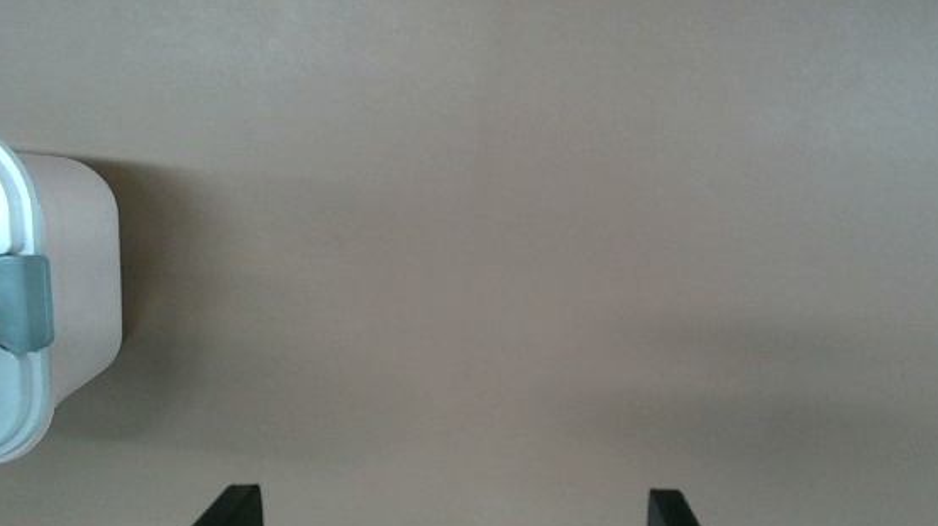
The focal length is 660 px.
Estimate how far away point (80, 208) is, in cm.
50.7
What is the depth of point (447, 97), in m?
0.553
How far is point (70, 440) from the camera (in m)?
0.619
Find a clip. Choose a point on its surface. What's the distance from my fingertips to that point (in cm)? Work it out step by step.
Where the fingertips would meet: pixel (462, 506), depth ~ 16.4 cm
Clip: pixel (22, 303), depth ~ 41.9 cm
Ahead = object depth - fingertip depth = 41.9 - 16.4 = 25.5 cm
Right of the fingertips ~ -30.1 cm
Down from the fingertips ~ -3.7 cm
Total distance = sqrt(ahead**2 + right**2 + down**2) = sqrt(25.5**2 + (-30.1)**2 + (-3.7)**2) = 39.6 cm
